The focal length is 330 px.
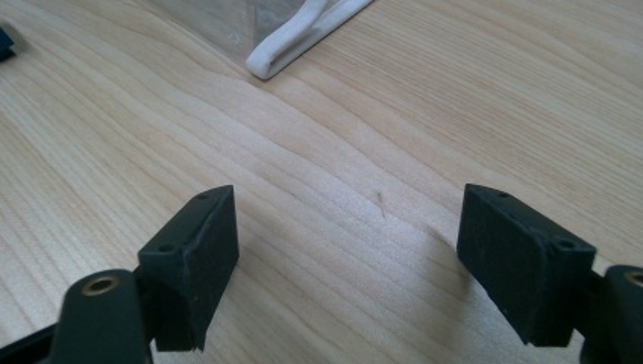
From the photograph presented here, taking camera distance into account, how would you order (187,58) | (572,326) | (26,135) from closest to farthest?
1. (572,326)
2. (26,135)
3. (187,58)

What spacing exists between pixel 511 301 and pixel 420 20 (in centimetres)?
14.5

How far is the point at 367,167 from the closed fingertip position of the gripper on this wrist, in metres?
0.017

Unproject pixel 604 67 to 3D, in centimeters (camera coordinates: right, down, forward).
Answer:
(13.2, -5.4, 15.3)

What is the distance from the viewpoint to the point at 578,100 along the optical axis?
0.141 m

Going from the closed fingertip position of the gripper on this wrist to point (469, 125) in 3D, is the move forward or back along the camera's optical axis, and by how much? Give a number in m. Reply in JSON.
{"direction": "forward", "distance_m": 0.020}

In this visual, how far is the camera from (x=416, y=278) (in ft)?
0.331

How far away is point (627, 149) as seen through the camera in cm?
12.9

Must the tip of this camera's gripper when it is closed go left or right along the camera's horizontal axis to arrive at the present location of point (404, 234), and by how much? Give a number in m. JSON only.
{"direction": "right", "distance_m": 0.018}

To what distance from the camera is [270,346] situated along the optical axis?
90 millimetres

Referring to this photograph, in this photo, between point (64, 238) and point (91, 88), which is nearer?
point (64, 238)

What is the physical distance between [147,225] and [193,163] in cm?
2.6

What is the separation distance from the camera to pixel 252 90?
0.455ft

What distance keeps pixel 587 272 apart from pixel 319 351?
0.065 meters

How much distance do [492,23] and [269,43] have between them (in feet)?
0.380

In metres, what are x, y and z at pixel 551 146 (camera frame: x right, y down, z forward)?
(0.090, -0.014, 0.128)

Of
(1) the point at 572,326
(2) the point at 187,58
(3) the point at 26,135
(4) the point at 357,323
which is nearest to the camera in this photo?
(1) the point at 572,326

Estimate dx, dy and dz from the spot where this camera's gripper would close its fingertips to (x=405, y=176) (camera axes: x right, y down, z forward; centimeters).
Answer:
(2.2, -0.9, 0.7)

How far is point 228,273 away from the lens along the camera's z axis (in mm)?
82

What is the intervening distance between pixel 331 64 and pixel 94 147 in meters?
0.101

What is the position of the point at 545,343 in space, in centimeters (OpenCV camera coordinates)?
(4.5, 3.2, 6.5)

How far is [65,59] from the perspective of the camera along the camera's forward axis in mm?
145

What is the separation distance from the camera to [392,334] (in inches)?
3.66

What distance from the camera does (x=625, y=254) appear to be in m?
0.107

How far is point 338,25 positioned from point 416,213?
0.102 m

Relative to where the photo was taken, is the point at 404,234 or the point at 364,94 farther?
the point at 364,94

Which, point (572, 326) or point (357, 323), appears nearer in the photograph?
point (572, 326)
